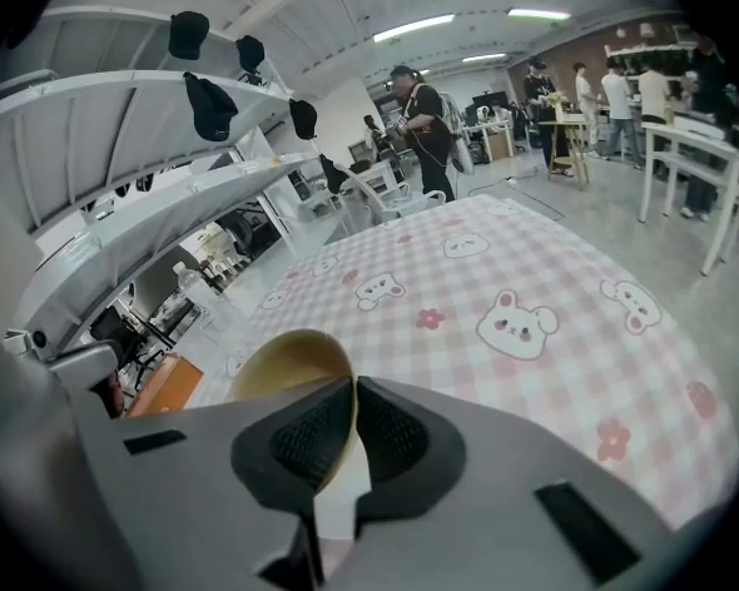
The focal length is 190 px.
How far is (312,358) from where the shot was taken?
13.7 cm

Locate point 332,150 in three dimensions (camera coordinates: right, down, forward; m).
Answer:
(-0.848, -3.452, 3.748)

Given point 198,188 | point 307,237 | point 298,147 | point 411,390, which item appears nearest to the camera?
point 411,390

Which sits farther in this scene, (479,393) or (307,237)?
(307,237)

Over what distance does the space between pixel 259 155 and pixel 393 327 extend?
5.334ft

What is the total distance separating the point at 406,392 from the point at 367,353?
0.15 metres

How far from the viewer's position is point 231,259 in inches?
108.89

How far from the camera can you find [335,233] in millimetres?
987

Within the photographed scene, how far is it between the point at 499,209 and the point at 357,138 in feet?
15.62

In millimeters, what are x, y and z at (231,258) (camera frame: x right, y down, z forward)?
(-2380, -622, 2744)

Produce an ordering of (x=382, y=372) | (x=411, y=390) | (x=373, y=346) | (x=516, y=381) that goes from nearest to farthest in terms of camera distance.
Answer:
1. (x=411, y=390)
2. (x=516, y=381)
3. (x=382, y=372)
4. (x=373, y=346)

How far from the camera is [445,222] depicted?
1.298 feet

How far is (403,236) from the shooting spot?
42.6cm

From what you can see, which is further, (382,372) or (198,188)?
(198,188)

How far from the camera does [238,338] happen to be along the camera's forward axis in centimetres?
24.8

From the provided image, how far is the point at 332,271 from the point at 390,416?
392 millimetres

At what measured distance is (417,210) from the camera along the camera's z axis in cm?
95.3

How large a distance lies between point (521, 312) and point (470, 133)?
16.655 ft

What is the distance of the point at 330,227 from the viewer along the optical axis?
3.385ft

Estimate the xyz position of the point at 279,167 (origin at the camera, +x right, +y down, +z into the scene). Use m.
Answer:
(-0.388, -0.562, 0.671)

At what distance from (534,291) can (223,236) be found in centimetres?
348.4

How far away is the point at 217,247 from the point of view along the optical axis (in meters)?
2.52

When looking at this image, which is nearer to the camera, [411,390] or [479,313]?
[411,390]
